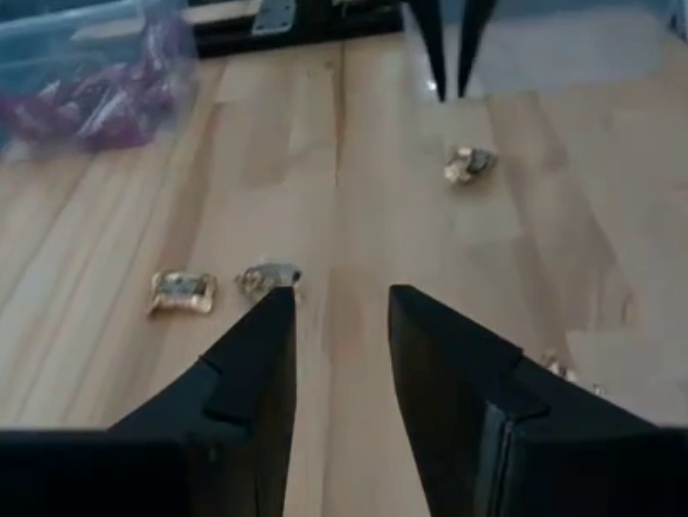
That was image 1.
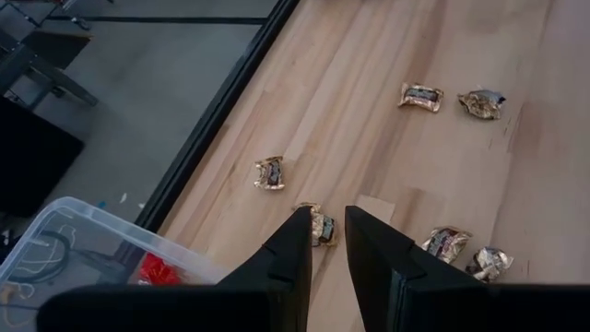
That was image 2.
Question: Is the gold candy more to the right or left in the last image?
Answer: right

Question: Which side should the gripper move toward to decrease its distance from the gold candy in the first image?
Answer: left

